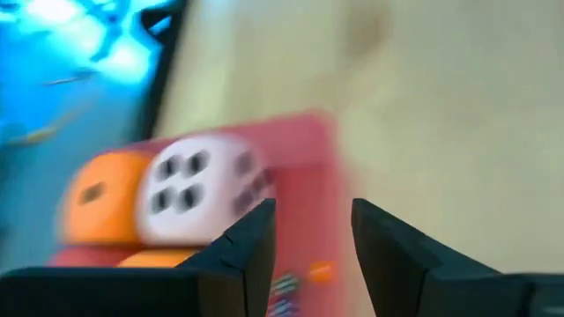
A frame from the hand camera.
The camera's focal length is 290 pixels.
The separation between the fingertips and the orange die located at (98, 198) measures 202 millimeters.
Along the gripper's pointing direction, the pale pink die located at (187, 187) lies ahead of the fingertips by 82 millimeters.
In the left-right direction, the pale pink die located at (187, 187) is displaced from the claw by 78 millimeters to the left.
The distance from the fingertips to the tray located at (304, 167) is 152 millimeters.
